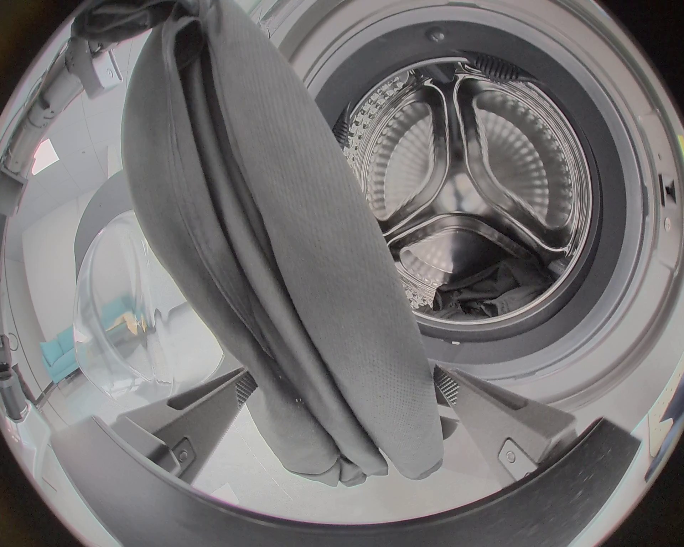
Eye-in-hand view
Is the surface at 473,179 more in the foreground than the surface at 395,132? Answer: Yes
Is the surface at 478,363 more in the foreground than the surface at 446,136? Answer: Yes
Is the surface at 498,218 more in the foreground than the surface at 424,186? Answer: Yes
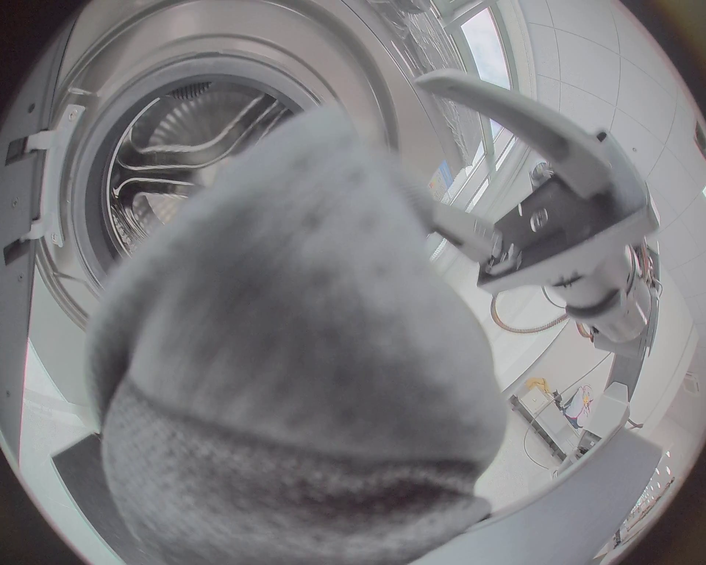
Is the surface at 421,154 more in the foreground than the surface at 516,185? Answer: Yes
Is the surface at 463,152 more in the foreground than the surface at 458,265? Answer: Yes
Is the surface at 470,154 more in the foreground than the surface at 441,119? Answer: No
